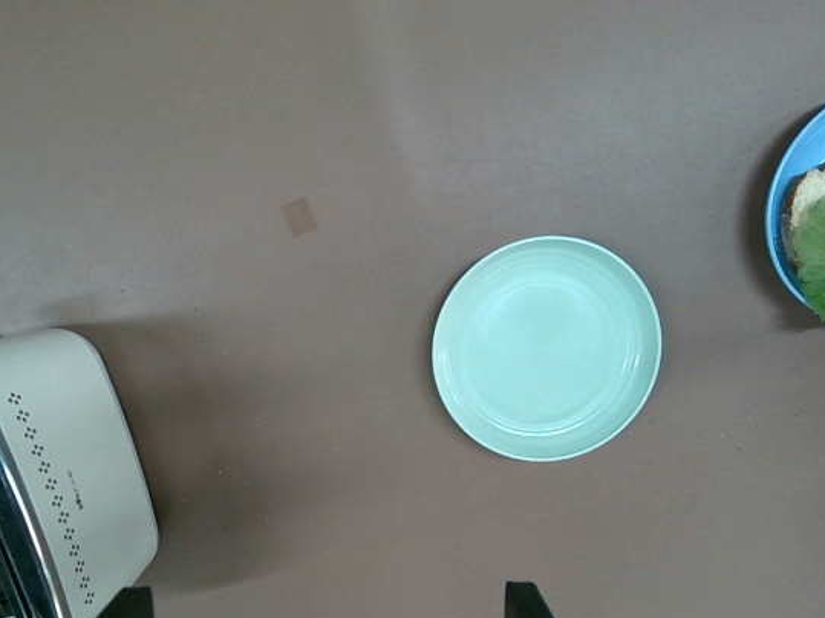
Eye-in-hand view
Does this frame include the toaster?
yes
